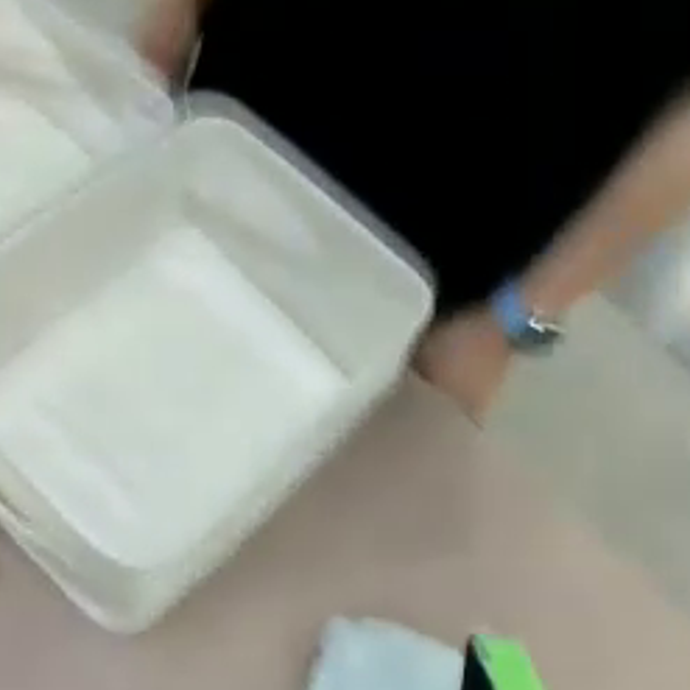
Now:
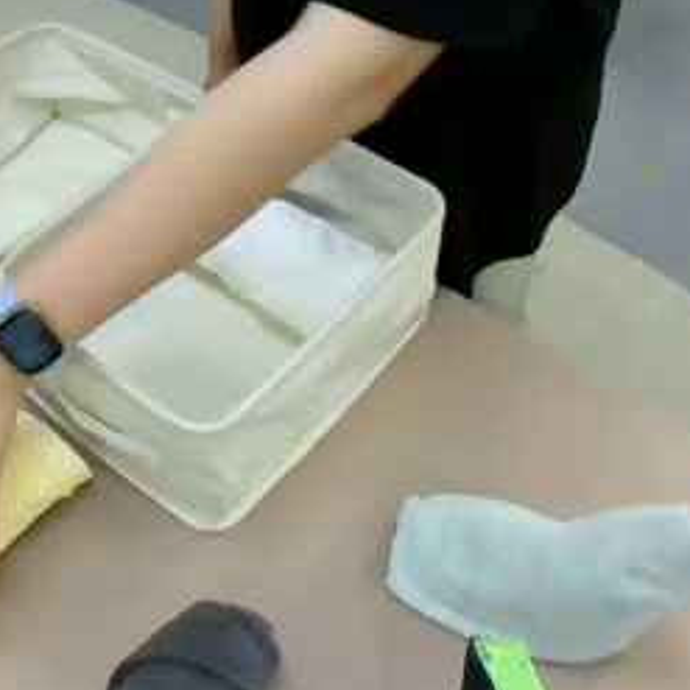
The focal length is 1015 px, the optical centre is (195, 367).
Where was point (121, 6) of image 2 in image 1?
out of view
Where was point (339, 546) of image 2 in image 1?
[254, 663]
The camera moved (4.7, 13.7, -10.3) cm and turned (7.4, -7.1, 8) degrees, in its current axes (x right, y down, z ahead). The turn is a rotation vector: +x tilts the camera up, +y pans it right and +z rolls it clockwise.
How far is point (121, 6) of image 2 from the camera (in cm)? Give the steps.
In image 1: out of view, so can't triangulate
Depth ~ 264.0 cm
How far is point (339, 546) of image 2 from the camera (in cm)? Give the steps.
In image 1: (254, 663)
Lens distortion: too large to triangulate
Depth ~ 71.6 cm
